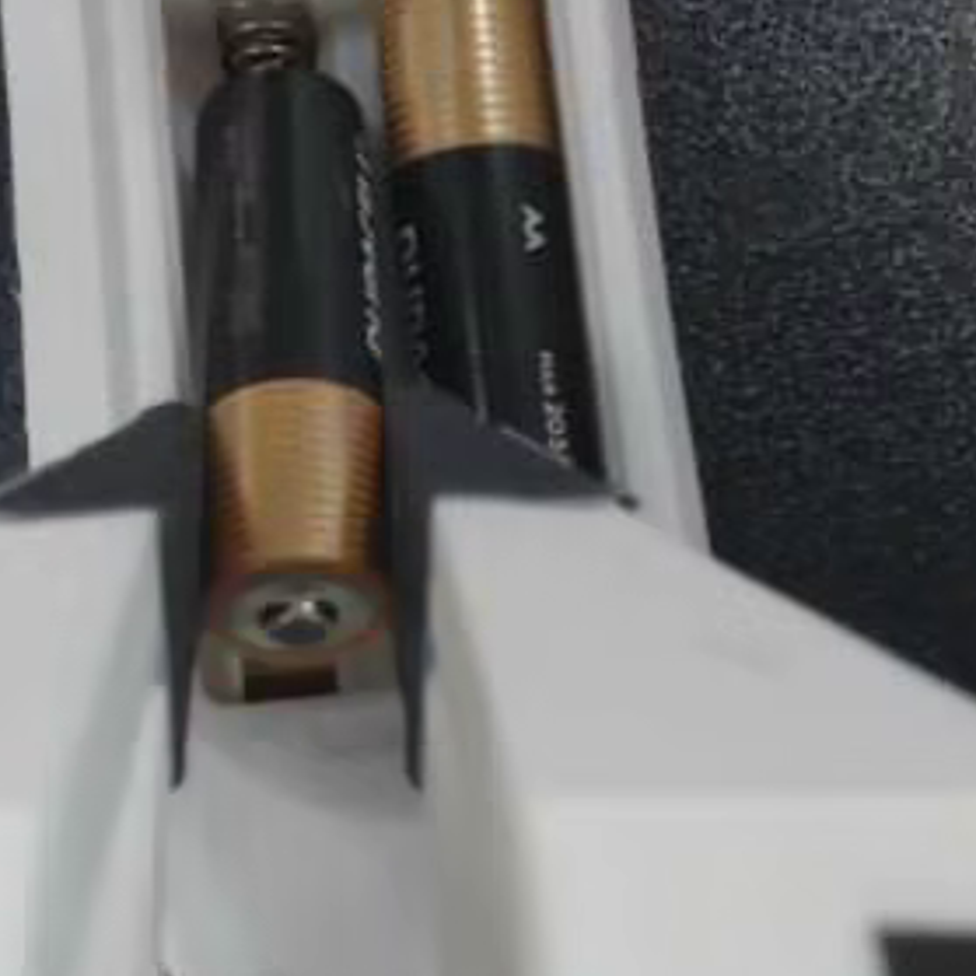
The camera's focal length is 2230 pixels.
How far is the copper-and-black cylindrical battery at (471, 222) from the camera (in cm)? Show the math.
Actual span: about 1.4 cm
Endpoints: (396, 233), (570, 209)
Apparent span = sqrt((570 - 396)^2 + (233 - 209)^2) = 176 px
Distance = focal length * actual span / apparent span = 2230 * 1.4 / 176 = 17.7 cm
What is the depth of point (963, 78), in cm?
19.7
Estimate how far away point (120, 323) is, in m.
0.174
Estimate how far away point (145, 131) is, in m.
0.174
